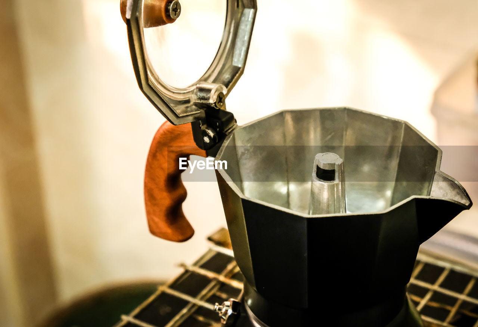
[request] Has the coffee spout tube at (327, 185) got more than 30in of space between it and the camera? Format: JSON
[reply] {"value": false}
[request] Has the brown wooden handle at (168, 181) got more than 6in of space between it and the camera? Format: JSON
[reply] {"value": true}
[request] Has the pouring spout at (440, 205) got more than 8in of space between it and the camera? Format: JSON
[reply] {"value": true}
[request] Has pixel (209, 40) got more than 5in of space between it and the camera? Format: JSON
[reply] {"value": true}
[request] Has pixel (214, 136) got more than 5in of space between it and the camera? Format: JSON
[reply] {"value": true}
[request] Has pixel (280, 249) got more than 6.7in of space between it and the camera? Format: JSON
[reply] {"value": true}
